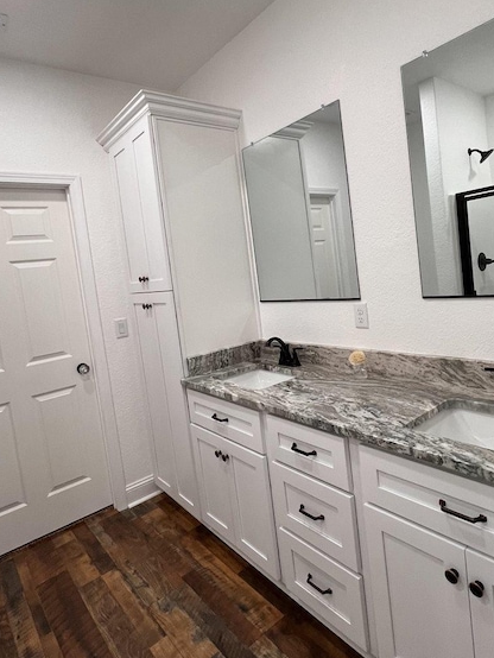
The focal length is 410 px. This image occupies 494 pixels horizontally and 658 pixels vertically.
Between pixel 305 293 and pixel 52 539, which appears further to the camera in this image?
pixel 52 539

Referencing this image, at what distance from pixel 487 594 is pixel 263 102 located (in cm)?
226

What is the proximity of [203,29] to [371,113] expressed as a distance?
1180 mm

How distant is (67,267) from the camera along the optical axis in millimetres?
2578

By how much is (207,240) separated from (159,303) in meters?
0.44

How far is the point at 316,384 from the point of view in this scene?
183 cm

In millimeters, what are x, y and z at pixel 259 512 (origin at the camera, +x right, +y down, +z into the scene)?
(66, 774, 1843)

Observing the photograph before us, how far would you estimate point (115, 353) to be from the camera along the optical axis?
8.87 feet

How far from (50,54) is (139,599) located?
111 inches

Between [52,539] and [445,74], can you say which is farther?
[52,539]

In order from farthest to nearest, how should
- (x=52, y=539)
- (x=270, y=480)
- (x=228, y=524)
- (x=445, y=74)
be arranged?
1. (x=52, y=539)
2. (x=228, y=524)
3. (x=270, y=480)
4. (x=445, y=74)

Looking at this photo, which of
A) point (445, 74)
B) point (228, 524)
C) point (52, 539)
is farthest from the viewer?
point (52, 539)

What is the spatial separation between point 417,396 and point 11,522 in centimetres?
234

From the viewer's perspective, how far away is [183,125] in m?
2.11

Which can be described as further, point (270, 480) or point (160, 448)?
point (160, 448)

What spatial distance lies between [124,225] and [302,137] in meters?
1.25

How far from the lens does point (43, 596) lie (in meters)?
2.15

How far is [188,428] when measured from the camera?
229 cm

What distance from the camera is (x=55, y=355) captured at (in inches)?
102

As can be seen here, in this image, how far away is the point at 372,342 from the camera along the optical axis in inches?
72.4

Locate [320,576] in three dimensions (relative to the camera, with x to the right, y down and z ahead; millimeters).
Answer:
(284, 911, 1602)

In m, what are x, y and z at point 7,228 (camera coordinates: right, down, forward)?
(-1.34, -0.59, 2.38)

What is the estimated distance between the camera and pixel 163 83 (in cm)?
272
